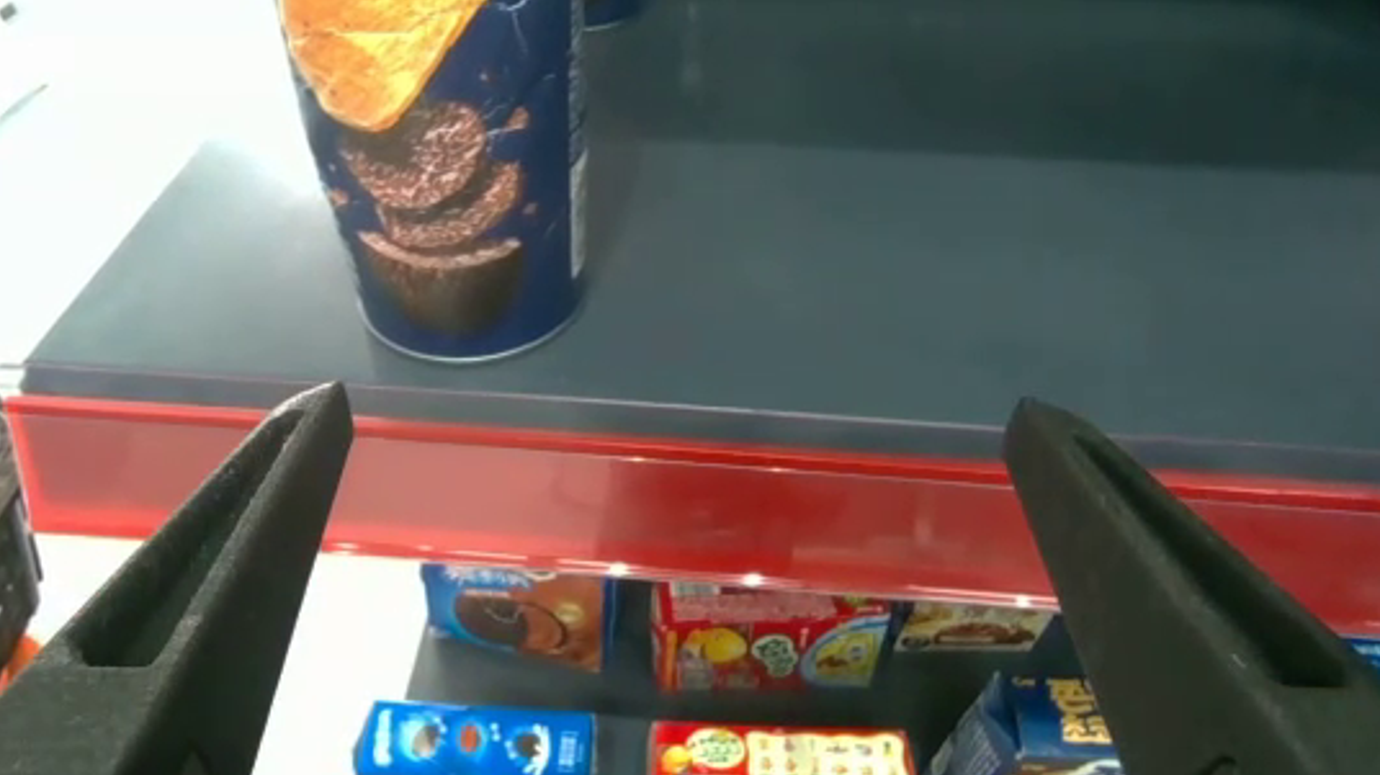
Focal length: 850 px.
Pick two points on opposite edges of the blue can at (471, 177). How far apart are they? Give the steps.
True span ≈ 6.1 cm
Edge pixels: (323, 177), (583, 177)
Span in pixels = 583 − 323 = 260 px
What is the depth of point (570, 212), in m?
0.209
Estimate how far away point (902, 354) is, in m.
0.225
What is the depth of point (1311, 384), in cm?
22.0
